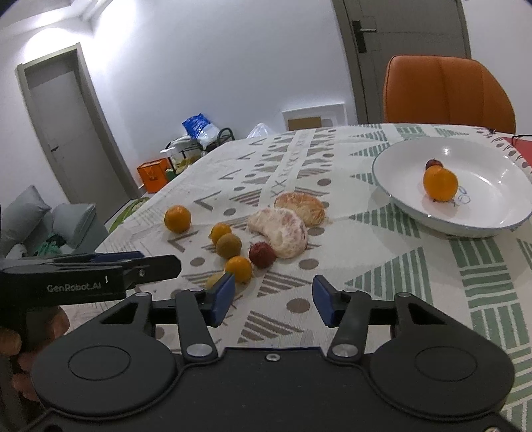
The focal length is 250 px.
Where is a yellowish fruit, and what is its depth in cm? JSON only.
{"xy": [239, 266], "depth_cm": 22.5}
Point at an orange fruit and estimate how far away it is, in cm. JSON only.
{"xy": [440, 183], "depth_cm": 22.4}
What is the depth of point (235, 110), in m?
1.856
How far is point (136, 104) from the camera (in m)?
2.082
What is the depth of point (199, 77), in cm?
174.9
